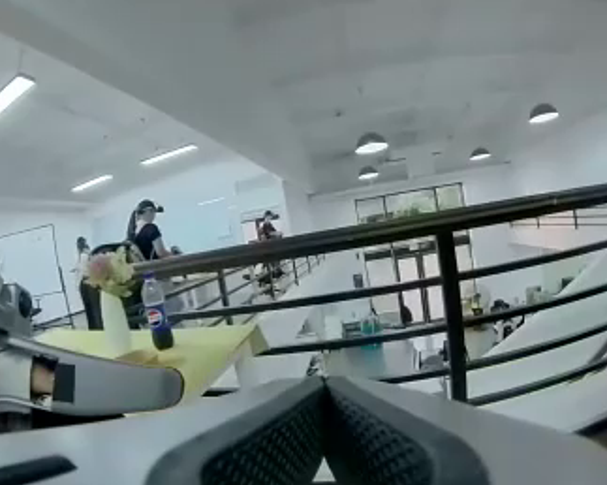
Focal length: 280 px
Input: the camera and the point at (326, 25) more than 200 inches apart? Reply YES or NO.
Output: NO
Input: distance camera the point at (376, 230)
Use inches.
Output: 35.8 inches, roughly.
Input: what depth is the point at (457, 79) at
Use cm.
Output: 406.4 centimetres or so.
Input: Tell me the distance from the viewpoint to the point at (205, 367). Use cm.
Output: Its depth is about 63.7 centimetres.
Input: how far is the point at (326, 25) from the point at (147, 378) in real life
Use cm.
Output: It's about 381.6 centimetres.
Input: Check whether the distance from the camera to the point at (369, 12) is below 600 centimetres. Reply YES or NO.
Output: YES
